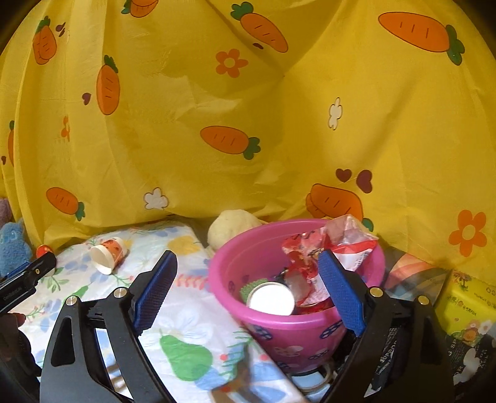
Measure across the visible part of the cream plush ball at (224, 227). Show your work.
Actual size ≈ 12.7 cm
Edge pixels: (207, 238), (250, 213)
Size in the image = √((250 − 207)² + (238 − 213)²) = 50 px
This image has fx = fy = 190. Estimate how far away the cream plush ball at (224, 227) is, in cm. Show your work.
Depth = focal length × actual size ÷ size in the image = 190 × 12.7 ÷ 50 = 48.3 cm
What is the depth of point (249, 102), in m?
0.475
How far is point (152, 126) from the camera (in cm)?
42.7
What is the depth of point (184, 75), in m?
0.424
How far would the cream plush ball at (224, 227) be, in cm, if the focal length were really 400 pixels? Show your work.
Depth = focal length × actual size ÷ size in the image = 400 × 12.7 ÷ 50 = 101.6 cm
